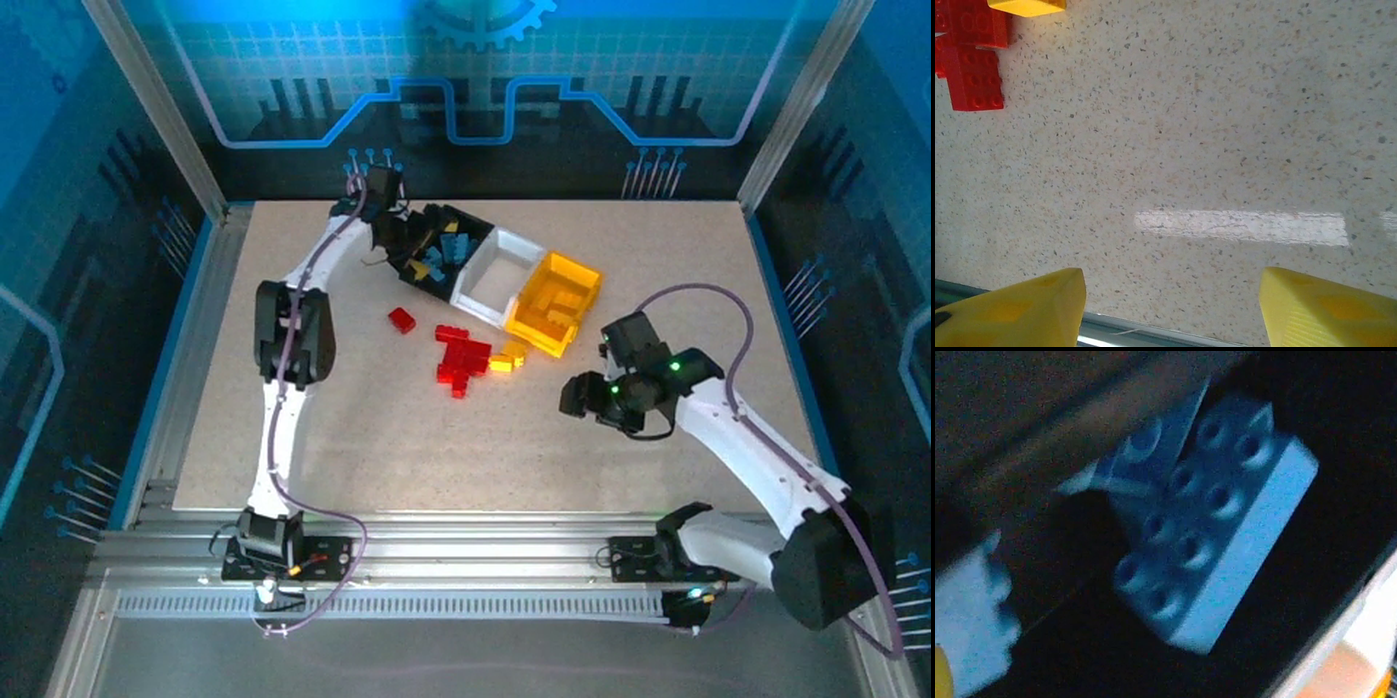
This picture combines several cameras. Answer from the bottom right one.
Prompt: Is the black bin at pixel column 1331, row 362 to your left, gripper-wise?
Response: no

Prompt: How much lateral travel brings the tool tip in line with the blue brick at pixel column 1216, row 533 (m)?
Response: 0.011 to the right

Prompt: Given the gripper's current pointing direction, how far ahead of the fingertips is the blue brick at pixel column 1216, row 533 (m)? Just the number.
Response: 0.044

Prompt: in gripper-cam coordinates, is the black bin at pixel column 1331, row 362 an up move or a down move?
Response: up

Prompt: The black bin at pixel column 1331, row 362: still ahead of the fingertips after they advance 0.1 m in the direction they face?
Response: no

